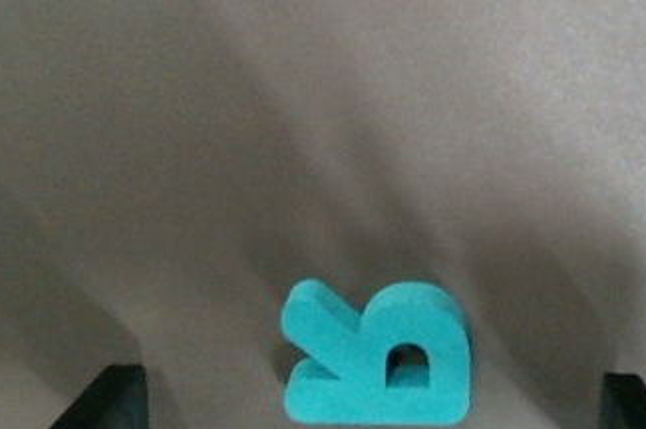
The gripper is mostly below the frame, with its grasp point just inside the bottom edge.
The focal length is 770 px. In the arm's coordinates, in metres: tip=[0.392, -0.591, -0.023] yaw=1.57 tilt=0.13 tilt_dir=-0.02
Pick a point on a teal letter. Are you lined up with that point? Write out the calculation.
Teal letter: at (376, 354)
Where the gripper would land: (375, 410)
Error right in the picture ≈ 0.002 m
Error up in the picture ≈ 0.025 m
Picture right, in the arm's axes = (cos(yaw), sin(yaw)) = (cos(1.57), sin(1.57)) = (0.001, 1.000)
Picture up, in the arm's axes = (-sin(yaw), cos(yaw)) = (-1.000, 0.001)
Move = error right * picture right + error up * picture up = 0.002 * (0.001, 1.000) + 0.025 * (-1.000, 0.001) = (-0.025, 0.002) m
Goal = tip + move = (0.392, -0.591) + (-0.025, 0.002) = (0.367, -0.589) m
Length of the move = sqrt((-0.025)^2 + 0.002^2) = 0.025 m
Lined up (within 0.02 m)? 0.025 >= 0.02, so no
